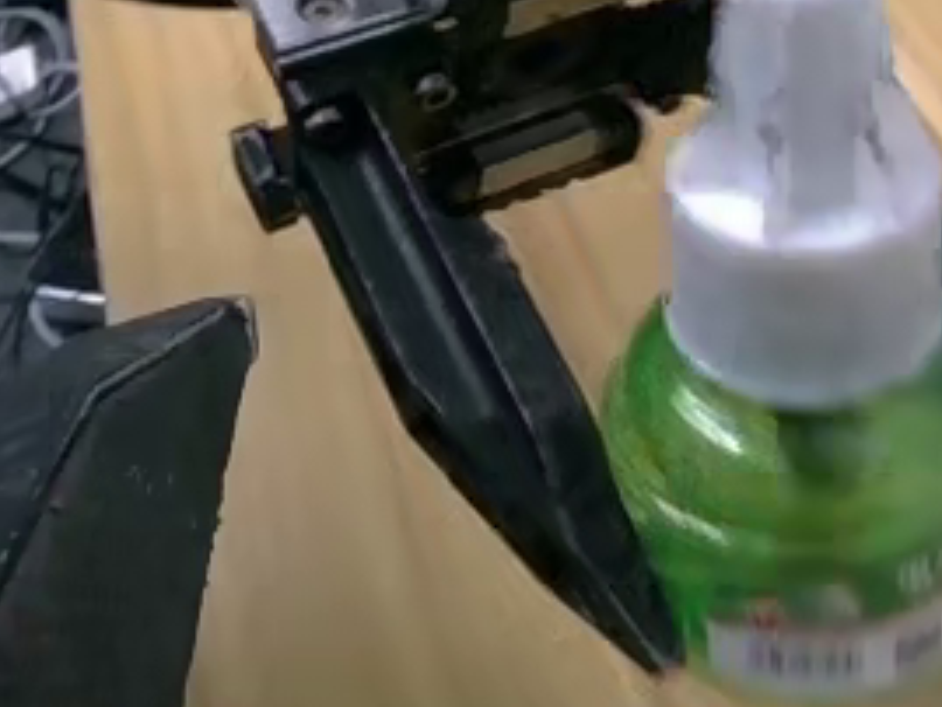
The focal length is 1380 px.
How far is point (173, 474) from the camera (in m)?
0.09
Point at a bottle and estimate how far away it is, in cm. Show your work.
Position in the image: (775, 383)
Opposite edges: (712, 106), (893, 691)
Size in pixels = √((893 - 712)² + (691 - 106)²) = 612 px
Actual size ≈ 6.5 cm
Depth = focal length × actual size / size in pixels = 1380 × 6.5 / 612 = 14.7 cm
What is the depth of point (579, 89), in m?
0.19
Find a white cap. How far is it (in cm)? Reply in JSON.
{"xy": [807, 183], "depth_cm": 12.5}
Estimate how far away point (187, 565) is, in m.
0.09
